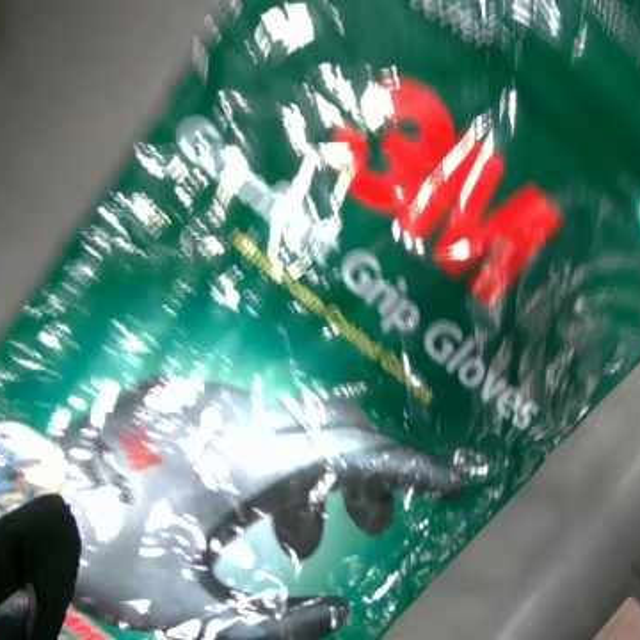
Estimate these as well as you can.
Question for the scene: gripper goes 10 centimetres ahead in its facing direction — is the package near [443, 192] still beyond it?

No.

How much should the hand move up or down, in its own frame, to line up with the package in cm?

up: 3.9

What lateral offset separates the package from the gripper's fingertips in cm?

right: 1.7

